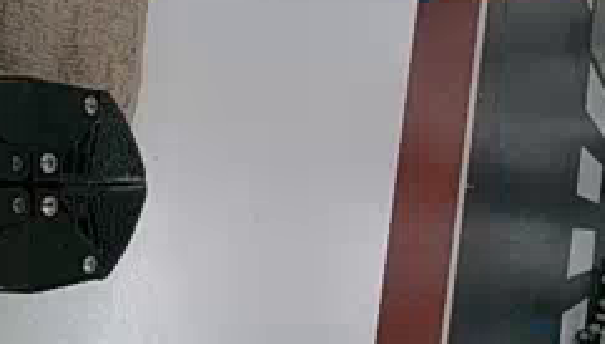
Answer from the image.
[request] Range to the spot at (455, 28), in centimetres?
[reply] Its depth is about 277.0 cm.
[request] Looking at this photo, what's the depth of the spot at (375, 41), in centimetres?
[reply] 39.3 cm.
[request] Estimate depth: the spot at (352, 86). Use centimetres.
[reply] That's 37.5 cm.
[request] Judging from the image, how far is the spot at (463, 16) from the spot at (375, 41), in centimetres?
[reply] About 265.9 cm, straight-line.
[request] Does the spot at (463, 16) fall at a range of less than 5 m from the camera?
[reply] Yes.
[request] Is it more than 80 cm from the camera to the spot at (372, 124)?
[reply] No.
